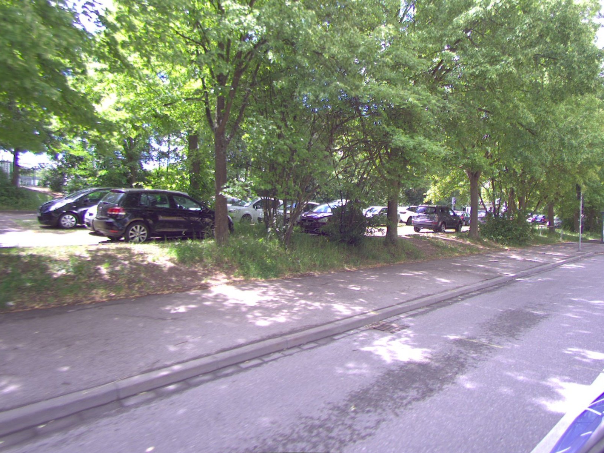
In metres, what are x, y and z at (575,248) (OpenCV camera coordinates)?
(15.33, 1.16, 21.26)

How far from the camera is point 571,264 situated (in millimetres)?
14625

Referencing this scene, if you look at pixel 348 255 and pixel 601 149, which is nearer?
pixel 348 255

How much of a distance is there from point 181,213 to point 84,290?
493 centimetres

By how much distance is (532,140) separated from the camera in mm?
11737

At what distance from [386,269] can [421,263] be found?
88.3 inches

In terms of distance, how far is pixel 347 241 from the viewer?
13.0 meters

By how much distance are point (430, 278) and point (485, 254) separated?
760 centimetres

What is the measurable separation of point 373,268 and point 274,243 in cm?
279

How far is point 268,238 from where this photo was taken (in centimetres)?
1040

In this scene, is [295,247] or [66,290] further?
[295,247]

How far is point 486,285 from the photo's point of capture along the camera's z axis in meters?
9.30

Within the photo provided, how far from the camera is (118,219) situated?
949cm

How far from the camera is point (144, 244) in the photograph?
9.34 metres

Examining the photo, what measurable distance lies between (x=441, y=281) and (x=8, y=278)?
27.8ft

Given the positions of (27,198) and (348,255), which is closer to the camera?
(348,255)

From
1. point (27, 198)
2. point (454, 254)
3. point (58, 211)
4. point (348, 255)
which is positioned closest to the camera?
point (348, 255)

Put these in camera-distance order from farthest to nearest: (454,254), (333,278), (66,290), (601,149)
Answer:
(601,149) > (454,254) > (333,278) > (66,290)

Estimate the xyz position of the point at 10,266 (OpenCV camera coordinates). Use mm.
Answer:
(-4849, 645, 6151)

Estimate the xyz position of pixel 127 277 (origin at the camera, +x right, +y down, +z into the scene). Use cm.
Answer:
(-317, 89, 674)

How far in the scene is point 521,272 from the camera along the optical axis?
11261mm

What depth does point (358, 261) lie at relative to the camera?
10799mm

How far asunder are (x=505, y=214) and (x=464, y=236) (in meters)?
4.52
